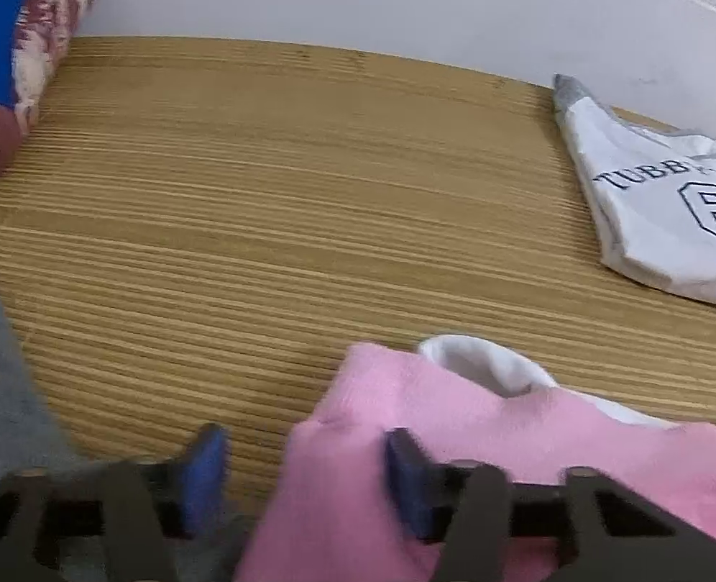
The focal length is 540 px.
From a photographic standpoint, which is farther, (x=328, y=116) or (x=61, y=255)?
(x=328, y=116)

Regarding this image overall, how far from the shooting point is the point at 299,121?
0.38 metres

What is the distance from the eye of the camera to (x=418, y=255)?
0.917ft

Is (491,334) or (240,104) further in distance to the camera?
(240,104)

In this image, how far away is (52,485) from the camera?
81 millimetres

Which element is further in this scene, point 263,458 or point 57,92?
point 57,92

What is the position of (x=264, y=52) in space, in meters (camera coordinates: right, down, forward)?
(-0.087, -0.230, 0.477)

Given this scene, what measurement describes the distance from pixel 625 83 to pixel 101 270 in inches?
20.02

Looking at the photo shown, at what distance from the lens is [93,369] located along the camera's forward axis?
0.658 ft

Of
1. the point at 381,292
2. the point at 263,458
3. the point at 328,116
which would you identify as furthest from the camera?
the point at 328,116

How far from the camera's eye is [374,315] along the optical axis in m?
0.24

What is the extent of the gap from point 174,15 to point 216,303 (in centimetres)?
39.6

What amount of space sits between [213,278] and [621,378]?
7.90 inches

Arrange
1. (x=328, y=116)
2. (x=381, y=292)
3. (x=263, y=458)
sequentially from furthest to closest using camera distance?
(x=328, y=116)
(x=381, y=292)
(x=263, y=458)

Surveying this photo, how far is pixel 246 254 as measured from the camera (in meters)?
0.26

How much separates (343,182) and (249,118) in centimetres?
10.5

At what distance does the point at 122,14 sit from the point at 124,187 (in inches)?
12.14

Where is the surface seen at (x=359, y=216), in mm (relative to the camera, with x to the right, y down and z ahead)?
(1, -41, 298)

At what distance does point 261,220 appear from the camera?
0.29 m

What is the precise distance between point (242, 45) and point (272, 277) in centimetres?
33.8

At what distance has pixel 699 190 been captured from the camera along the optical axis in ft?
1.17

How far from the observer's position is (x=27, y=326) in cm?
21.1

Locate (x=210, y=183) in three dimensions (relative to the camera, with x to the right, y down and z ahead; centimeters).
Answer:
(-8.7, -6.4, 30.7)
